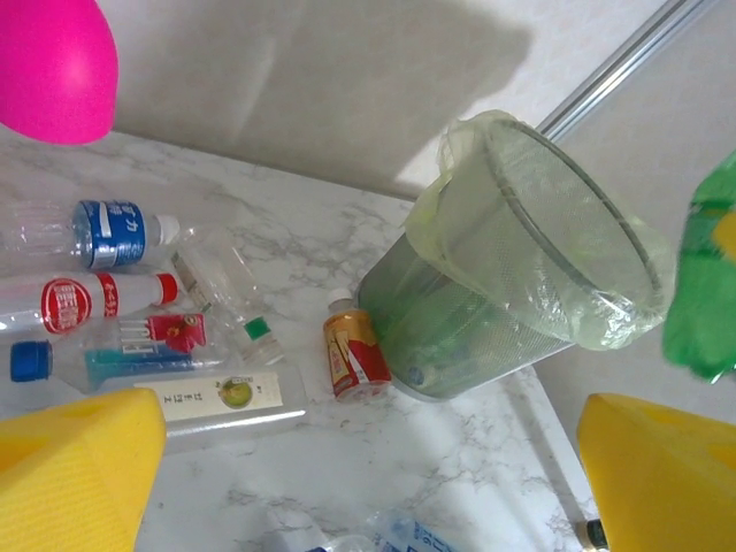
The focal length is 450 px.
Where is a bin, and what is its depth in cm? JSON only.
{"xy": [483, 298], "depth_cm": 43.7}
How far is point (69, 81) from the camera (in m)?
0.304
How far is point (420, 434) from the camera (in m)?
0.555
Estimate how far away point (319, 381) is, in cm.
51.5
